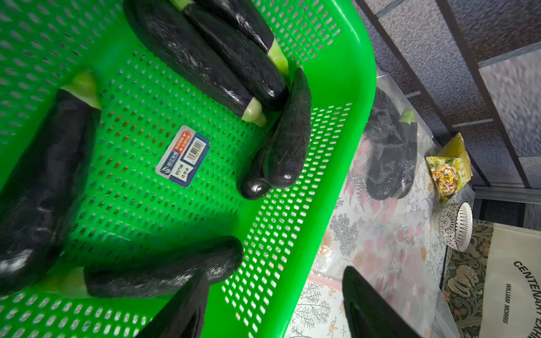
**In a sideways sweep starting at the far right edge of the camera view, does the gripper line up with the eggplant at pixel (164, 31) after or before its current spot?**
after

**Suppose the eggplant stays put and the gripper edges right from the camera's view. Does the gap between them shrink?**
no

